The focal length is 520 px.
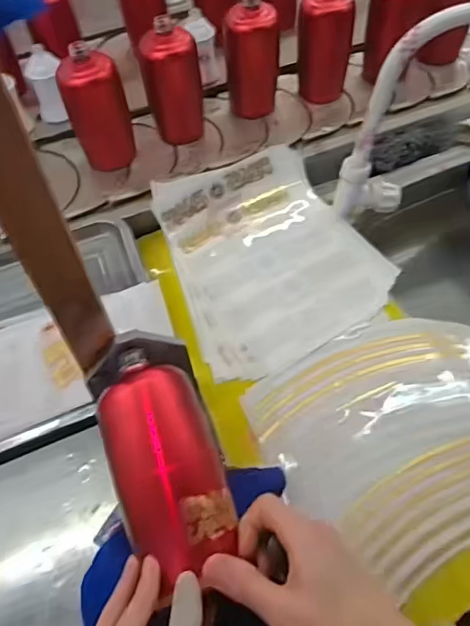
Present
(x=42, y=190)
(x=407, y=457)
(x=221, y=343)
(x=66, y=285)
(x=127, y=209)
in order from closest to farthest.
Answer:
(x=42, y=190) → (x=66, y=285) → (x=407, y=457) → (x=221, y=343) → (x=127, y=209)

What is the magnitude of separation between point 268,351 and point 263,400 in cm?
5.7

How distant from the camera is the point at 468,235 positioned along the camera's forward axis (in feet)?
2.951

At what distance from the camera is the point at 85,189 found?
748 millimetres

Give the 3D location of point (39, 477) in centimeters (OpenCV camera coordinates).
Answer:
(-19.0, 15.5, 54.5)

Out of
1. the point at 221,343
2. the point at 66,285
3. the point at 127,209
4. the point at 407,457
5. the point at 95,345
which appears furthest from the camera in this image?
the point at 127,209

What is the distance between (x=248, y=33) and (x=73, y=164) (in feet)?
1.083

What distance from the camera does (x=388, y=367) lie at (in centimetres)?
58.0

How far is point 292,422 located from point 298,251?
22.9cm

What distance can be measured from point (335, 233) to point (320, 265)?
0.052m

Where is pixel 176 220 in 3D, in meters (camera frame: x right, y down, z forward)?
(-0.081, -0.129, 0.708)

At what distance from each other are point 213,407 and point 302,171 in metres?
0.361

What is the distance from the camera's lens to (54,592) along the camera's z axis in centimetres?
50.3

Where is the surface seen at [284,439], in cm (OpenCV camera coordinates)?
(4.8, 11.9, 54.7)

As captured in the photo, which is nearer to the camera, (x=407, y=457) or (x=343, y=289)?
(x=407, y=457)

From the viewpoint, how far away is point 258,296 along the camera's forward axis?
0.652 meters

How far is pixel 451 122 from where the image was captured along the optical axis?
774 mm

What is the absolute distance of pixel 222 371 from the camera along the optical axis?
58.9 centimetres

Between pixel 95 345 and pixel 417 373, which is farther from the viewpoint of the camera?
pixel 417 373

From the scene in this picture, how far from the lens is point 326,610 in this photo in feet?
1.173

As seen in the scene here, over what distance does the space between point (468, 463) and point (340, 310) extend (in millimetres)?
194

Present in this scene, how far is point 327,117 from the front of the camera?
807 mm
